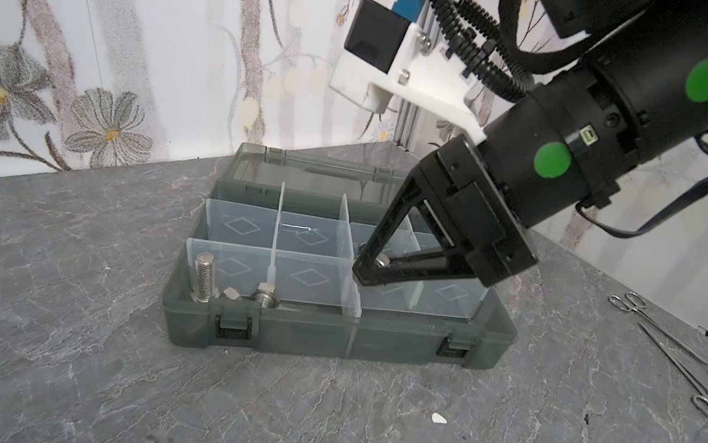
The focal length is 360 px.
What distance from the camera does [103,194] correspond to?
0.416 metres

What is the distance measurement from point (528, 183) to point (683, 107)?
0.183ft

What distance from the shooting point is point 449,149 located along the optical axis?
0.533ft

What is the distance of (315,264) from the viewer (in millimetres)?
320

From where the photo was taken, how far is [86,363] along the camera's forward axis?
0.247 meters

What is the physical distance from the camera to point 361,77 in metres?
0.191

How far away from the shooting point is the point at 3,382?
22.5 cm

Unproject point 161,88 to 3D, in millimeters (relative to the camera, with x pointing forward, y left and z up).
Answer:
(512, 265, 168)

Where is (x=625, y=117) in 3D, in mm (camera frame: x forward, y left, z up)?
(147, -107, 38)

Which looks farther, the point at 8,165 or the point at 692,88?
the point at 8,165

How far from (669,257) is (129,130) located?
81.8 cm

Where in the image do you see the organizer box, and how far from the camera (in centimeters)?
[300, 332], 27.6 centimeters

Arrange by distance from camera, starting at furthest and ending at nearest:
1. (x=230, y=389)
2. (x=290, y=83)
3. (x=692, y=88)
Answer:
1. (x=290, y=83)
2. (x=230, y=389)
3. (x=692, y=88)

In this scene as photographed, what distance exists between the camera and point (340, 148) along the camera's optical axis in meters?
0.721

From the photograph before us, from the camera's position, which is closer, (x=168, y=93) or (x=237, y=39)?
(x=168, y=93)

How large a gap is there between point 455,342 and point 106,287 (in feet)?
0.997

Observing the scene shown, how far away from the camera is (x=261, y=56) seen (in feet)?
1.934

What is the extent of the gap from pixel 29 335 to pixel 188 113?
14.54 inches
